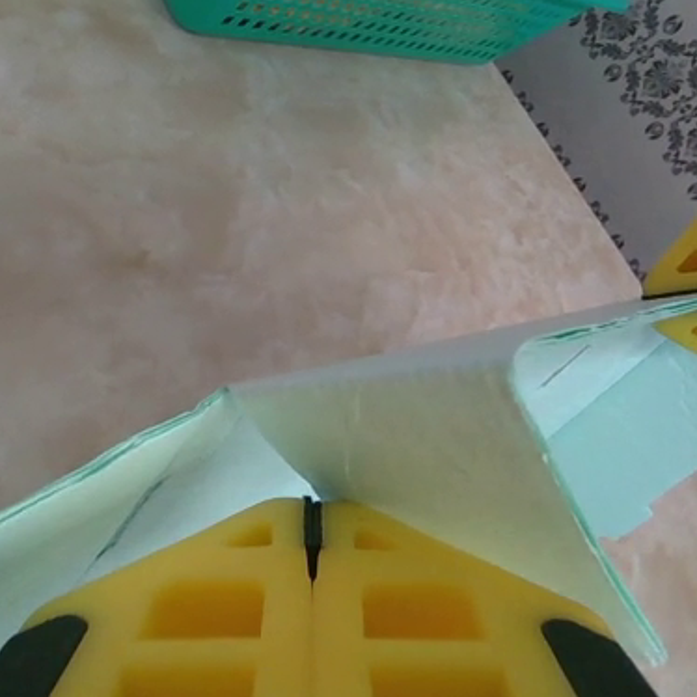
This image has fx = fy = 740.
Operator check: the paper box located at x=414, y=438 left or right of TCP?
right
